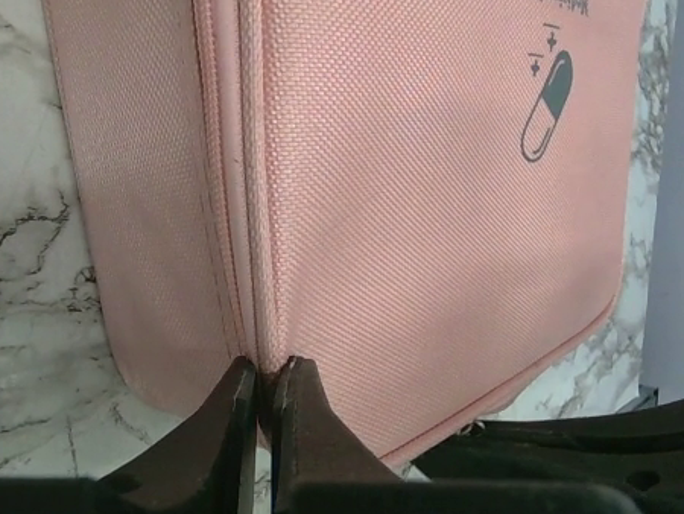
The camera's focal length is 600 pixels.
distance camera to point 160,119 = 0.15 m
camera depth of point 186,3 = 0.13 m
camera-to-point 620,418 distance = 0.21 m
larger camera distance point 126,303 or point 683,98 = point 683,98
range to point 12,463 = 0.18 m
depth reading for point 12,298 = 0.18 m
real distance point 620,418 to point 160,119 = 0.18 m
